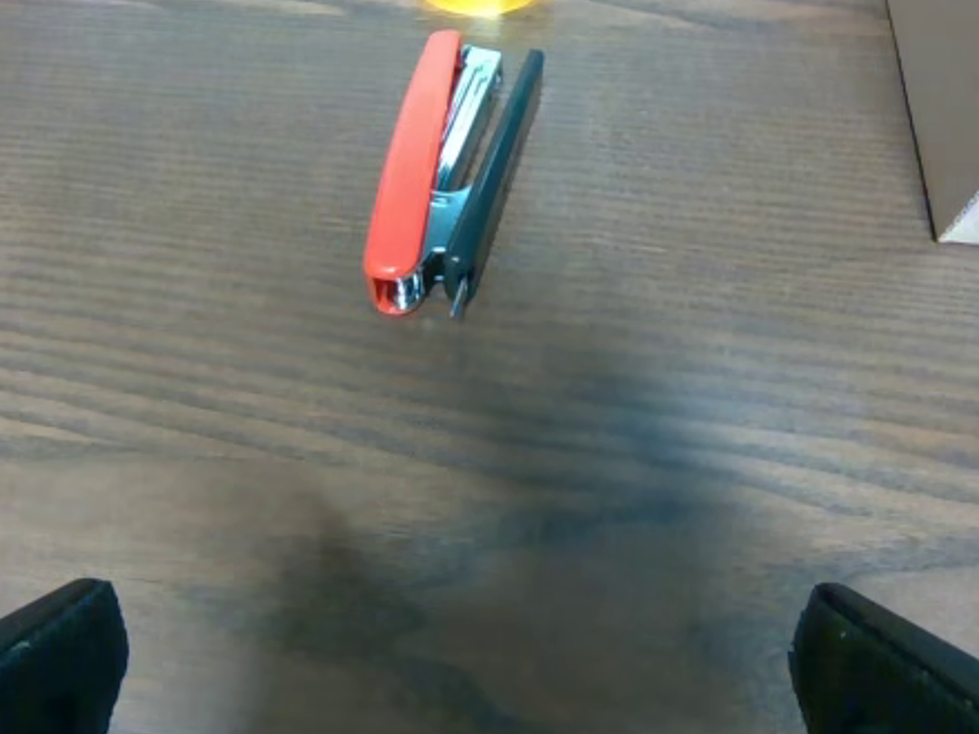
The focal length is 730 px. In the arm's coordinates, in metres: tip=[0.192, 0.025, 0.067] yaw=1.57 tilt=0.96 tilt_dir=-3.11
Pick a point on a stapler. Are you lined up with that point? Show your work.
Stapler: pixel (448, 176)
Spot straight below the gripper: (464, 681)
Offset right in the picture ~ -0.003 m
Offset up in the picture ~ 0.134 m
Picture right, in the arm's axes = (cos(yaw), sin(yaw)) = (cos(1.57), sin(1.57)) = (0.001, 1.000)
Picture up, in the arm's axes = (-sin(yaw), cos(yaw)) = (-1.000, 0.001)
Move = offset right * picture right + offset up * picture up = -0.003 * (0.001, 1.000) + 0.134 * (-1.000, 0.001) = (-0.134, -0.003) m
Goal = tip + move = (0.192, 0.025) + (-0.134, -0.003) = (0.058, 0.022) m
Distance to move = sqrt((-0.134)**2 + (-0.003)**2) = 0.134 m
Lined up (within 0.02 m)? 0.134 >= 0.02, so no
